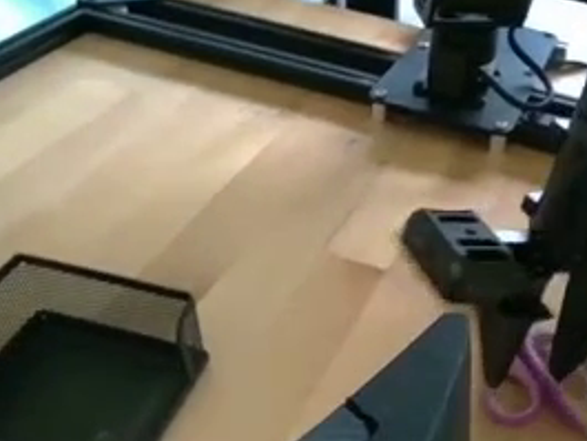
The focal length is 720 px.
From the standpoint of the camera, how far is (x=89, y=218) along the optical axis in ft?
1.735

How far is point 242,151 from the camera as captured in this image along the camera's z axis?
0.590 m

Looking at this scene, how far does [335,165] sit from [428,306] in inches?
6.52

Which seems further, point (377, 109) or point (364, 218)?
point (377, 109)

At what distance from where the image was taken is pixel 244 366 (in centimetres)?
42.3

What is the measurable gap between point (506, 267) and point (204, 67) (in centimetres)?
44.8

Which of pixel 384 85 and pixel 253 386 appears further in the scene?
pixel 384 85

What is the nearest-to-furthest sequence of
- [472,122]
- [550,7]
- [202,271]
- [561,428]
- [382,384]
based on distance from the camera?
[382,384] < [561,428] < [202,271] < [472,122] < [550,7]

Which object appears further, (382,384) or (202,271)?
(202,271)

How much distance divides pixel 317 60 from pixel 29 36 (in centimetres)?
25.6

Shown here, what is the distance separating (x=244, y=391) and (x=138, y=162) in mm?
235

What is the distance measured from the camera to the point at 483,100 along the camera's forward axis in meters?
0.601

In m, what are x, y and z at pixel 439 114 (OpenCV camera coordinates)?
(0.123, -0.089, 0.593)

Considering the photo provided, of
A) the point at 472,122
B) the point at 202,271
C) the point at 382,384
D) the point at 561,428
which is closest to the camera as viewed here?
the point at 382,384

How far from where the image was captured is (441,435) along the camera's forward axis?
0.075 m

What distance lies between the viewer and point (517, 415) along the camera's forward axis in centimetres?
38.2

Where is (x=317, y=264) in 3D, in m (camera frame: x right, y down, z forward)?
(0.018, 0.030, 0.487)

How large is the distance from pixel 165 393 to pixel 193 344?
30mm

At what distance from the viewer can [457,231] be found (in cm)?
33.2

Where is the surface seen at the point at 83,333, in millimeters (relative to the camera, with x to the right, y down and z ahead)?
(-116, 65, 442)

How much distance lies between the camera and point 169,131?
0.614 meters

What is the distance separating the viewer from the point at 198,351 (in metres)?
0.415

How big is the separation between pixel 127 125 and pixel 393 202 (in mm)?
229
